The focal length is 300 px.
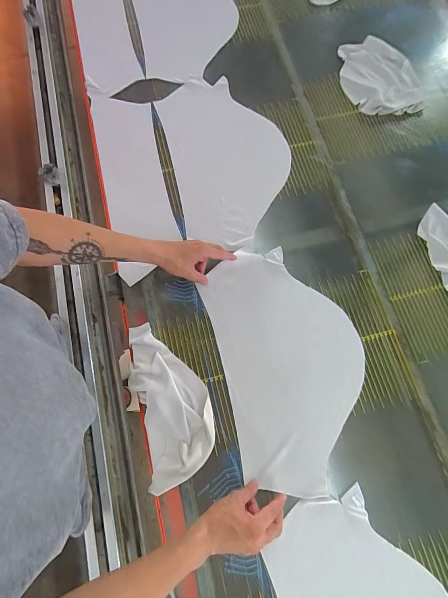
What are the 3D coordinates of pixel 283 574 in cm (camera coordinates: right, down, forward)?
(10.3, 48.2, 52.4)

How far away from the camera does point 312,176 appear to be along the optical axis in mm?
746

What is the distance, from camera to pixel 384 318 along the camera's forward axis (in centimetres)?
64.8

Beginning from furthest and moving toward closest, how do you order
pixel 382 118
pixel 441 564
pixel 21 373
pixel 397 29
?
pixel 397 29
pixel 382 118
pixel 441 564
pixel 21 373

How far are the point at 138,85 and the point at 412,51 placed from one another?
95.0 centimetres

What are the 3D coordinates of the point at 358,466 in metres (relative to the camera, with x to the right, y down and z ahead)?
(0.256, 0.318, 0.569)

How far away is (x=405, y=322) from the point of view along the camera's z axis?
2.130ft

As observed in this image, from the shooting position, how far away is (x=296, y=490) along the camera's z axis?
21.51 inches

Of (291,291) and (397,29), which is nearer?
(291,291)

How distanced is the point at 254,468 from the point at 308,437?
4.76 inches

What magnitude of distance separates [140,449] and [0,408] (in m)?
1.176

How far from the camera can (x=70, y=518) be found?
345mm

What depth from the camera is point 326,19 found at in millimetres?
962

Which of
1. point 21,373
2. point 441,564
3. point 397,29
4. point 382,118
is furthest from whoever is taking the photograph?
point 397,29

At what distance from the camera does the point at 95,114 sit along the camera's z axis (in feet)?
2.516

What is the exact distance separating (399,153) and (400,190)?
9.6 centimetres

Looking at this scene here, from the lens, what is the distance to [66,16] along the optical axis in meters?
0.802

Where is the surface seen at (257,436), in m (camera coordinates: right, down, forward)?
(0.066, 0.270, 0.588)

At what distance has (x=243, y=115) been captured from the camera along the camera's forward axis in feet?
2.387

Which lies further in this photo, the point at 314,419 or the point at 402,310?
the point at 402,310

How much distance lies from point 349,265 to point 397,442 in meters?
0.374

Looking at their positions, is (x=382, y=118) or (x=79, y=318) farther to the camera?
(x=382, y=118)
